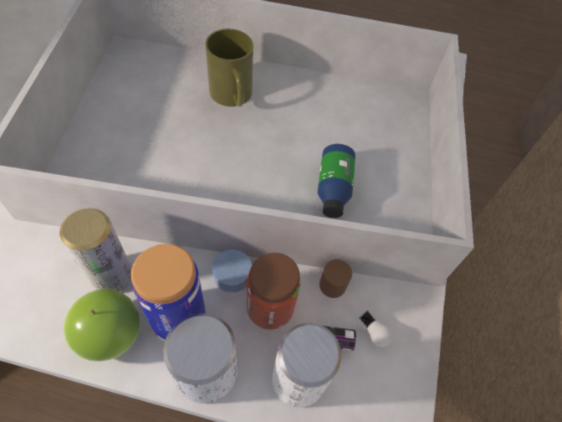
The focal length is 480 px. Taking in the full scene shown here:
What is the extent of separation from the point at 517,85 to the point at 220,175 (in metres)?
1.75

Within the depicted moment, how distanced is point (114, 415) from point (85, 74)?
34.40 inches

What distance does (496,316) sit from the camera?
106.3 cm

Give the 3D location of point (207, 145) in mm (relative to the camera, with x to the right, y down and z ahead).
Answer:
(-115, -104, 773)

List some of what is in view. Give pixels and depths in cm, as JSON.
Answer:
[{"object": "can", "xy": [201, 357], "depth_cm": 49.6}, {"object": "bottle", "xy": [336, 178], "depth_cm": 69.2}, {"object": "cylinder", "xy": [335, 278], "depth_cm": 62.4}, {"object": "mug", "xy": [229, 69], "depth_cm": 75.1}]

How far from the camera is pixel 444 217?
2.209 ft

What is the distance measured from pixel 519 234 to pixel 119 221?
85.1 cm

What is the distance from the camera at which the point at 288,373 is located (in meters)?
0.48

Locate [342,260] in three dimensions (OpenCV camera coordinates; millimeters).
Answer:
(82, 66, 638)

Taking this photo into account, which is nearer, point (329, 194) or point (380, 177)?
point (329, 194)

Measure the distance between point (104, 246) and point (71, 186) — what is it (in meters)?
0.10

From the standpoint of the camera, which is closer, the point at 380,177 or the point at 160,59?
the point at 380,177

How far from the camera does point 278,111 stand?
0.82 meters

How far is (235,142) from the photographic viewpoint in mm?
780

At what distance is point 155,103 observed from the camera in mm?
811

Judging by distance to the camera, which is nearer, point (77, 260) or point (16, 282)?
point (77, 260)

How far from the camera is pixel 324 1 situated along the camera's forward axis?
2.21 metres

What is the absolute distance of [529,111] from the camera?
1800mm
